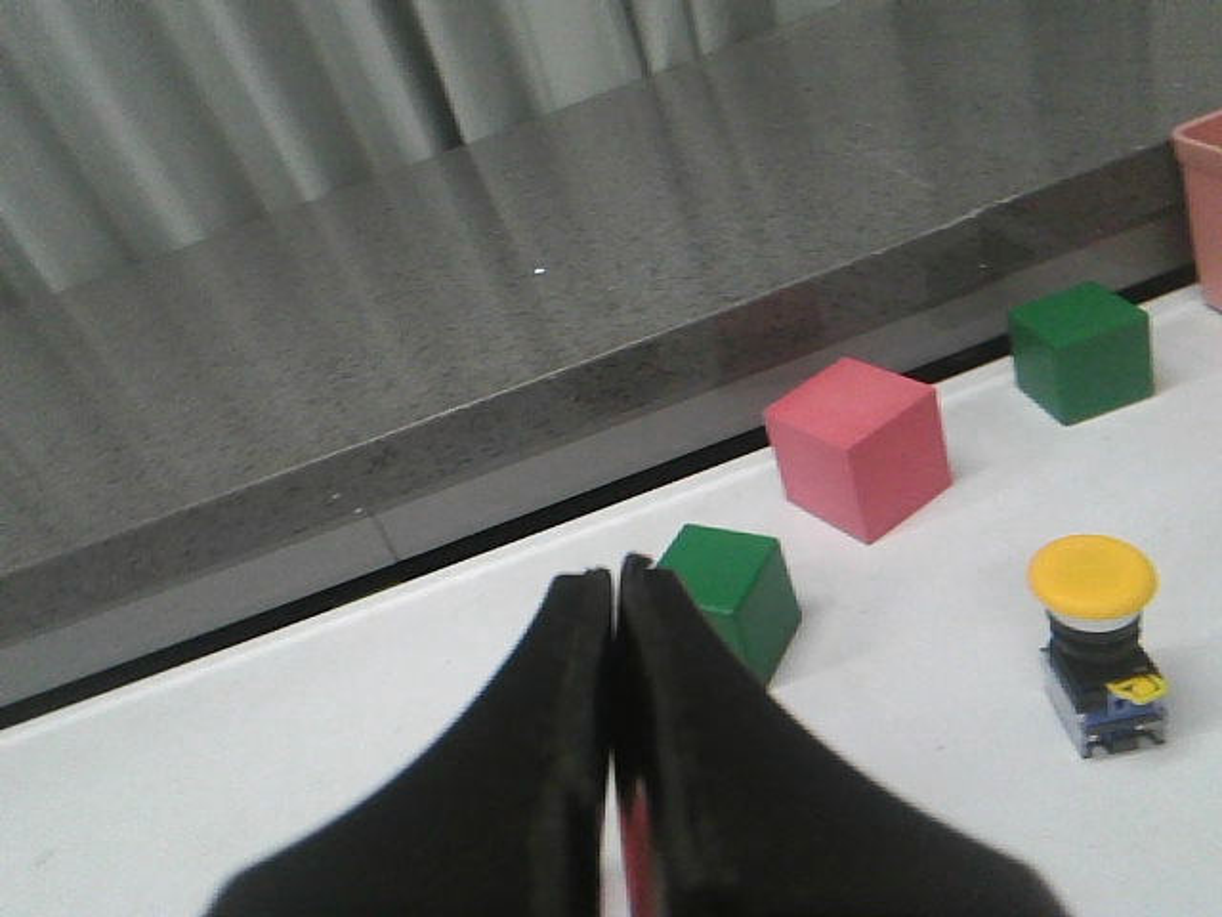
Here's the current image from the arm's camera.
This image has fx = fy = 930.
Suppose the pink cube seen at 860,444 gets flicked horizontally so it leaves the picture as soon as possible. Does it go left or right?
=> Right
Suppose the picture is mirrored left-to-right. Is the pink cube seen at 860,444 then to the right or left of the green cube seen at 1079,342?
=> Right
